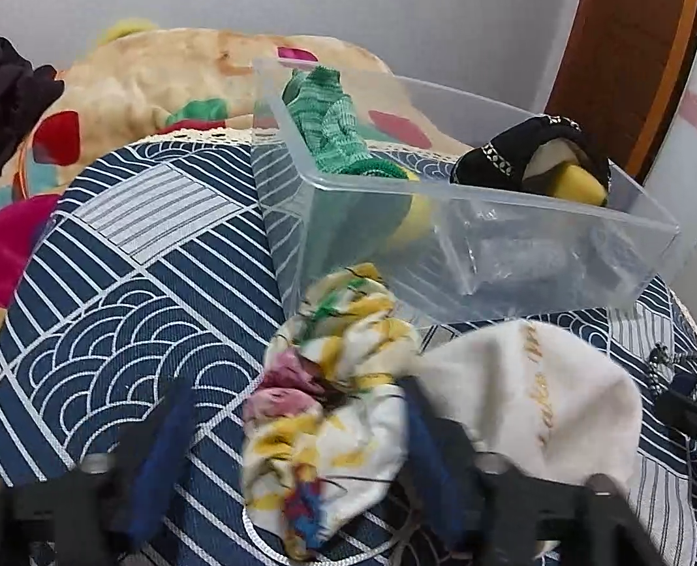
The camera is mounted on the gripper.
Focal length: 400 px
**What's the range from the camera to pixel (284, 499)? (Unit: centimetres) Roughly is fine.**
roughly 9cm

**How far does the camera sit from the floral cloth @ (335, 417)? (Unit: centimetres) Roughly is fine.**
roughly 10cm

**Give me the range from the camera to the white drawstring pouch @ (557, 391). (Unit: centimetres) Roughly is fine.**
roughly 10cm

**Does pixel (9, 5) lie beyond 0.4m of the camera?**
yes

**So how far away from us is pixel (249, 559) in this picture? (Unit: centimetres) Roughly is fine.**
roughly 9cm

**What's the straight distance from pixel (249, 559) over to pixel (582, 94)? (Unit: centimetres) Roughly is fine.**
roughly 237cm

